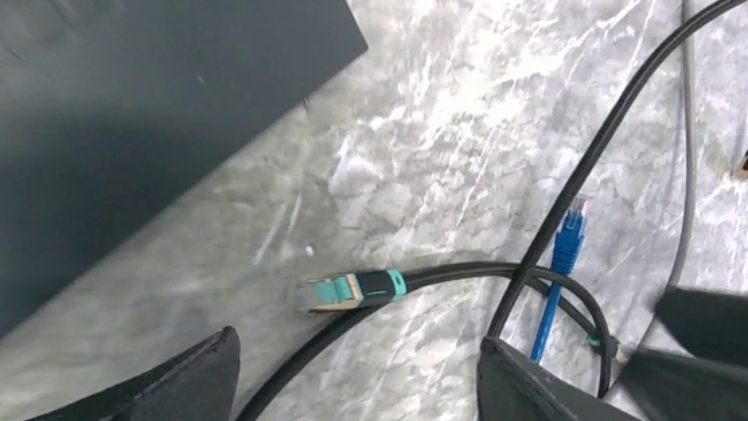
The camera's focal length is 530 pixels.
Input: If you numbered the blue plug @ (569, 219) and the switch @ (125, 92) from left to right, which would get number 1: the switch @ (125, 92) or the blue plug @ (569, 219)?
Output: the switch
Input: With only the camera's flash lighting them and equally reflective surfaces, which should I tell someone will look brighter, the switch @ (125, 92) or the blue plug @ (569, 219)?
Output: the switch
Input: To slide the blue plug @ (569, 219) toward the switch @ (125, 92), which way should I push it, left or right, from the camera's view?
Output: left
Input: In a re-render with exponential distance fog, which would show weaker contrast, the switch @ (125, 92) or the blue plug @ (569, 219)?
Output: the blue plug
